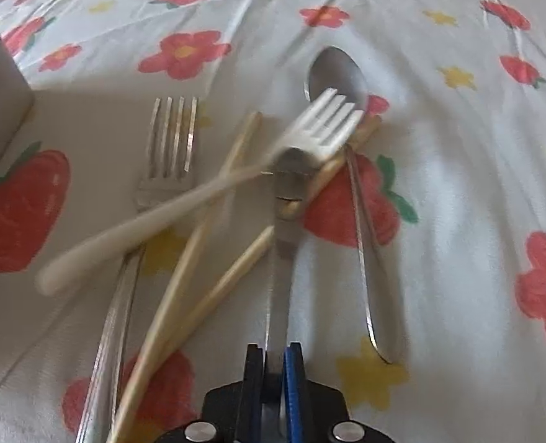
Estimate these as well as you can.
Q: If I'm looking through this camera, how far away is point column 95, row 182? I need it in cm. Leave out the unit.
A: 17.1
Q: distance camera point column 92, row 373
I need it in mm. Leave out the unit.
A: 124
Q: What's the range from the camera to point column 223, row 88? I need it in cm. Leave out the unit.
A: 19.9
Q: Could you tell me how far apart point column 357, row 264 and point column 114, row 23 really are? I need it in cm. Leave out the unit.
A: 26.1
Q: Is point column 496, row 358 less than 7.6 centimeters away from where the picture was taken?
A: No
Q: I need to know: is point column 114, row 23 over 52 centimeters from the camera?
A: No
